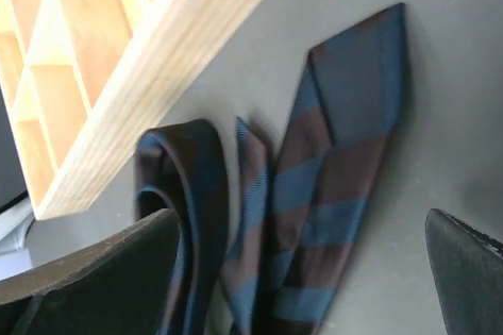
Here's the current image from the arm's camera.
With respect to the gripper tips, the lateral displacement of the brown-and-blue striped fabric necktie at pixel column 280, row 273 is 14 mm left.
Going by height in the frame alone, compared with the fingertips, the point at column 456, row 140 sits higher.
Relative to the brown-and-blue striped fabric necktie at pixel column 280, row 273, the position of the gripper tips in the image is higher.
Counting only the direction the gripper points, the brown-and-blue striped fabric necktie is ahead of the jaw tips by 21 mm.
